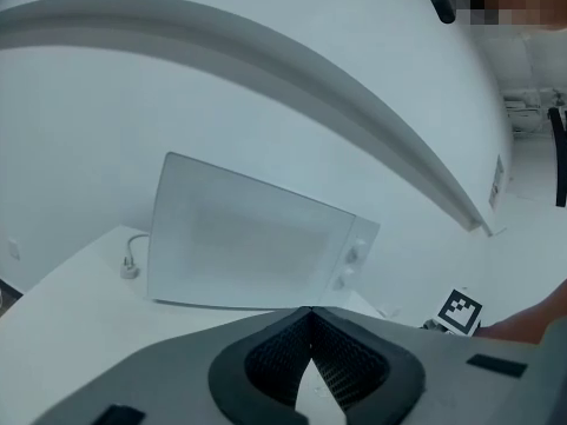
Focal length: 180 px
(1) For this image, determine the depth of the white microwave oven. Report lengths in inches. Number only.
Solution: 10.3
